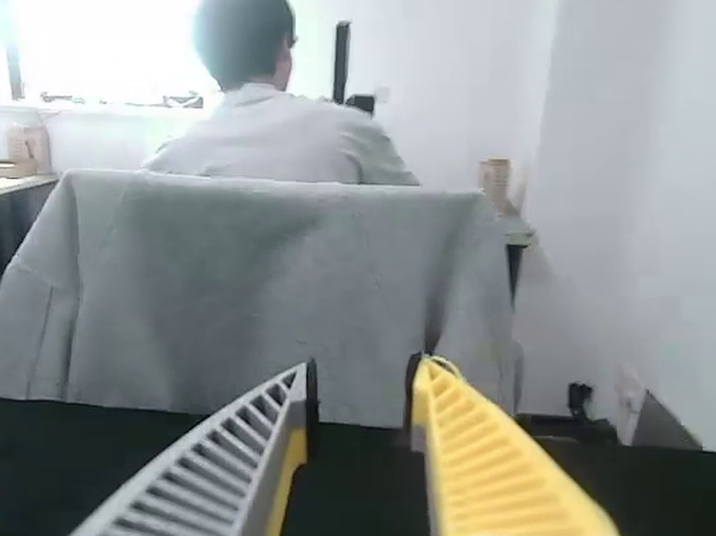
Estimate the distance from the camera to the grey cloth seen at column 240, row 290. 0.64 meters
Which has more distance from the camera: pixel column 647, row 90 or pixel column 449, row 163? Pixel column 449, row 163
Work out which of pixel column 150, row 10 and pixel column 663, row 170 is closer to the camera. Pixel column 663, row 170
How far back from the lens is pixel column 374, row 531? 0.48 meters
